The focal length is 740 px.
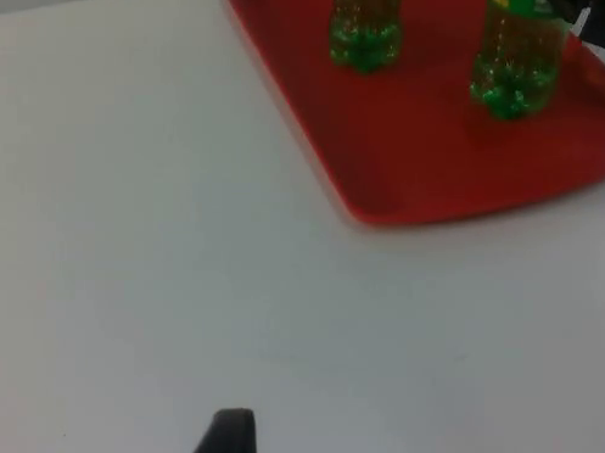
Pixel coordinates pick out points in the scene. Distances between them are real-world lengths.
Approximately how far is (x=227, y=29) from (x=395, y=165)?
0.23m

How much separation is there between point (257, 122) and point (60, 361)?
0.819 ft

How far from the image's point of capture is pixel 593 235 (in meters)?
0.52

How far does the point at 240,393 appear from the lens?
0.43 meters

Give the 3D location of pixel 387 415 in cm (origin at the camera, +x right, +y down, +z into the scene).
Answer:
(4.9, 10.9, 42.8)

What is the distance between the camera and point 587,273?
500 millimetres

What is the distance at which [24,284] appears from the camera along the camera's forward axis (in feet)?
1.60

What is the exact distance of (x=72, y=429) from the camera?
0.42 meters

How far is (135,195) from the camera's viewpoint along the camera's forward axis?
543 millimetres

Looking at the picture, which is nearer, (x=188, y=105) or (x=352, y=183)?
(x=352, y=183)

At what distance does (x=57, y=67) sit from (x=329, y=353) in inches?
14.38

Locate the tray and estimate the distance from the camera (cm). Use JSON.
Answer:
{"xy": [416, 180], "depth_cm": 55.0}

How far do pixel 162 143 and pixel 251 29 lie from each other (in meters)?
0.14

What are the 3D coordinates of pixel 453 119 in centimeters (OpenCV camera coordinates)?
(11.8, -8.3, 59.7)

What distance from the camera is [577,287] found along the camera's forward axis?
492 mm

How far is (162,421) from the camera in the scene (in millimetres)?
423

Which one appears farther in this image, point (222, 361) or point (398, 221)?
point (398, 221)

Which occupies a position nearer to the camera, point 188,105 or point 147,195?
point 147,195
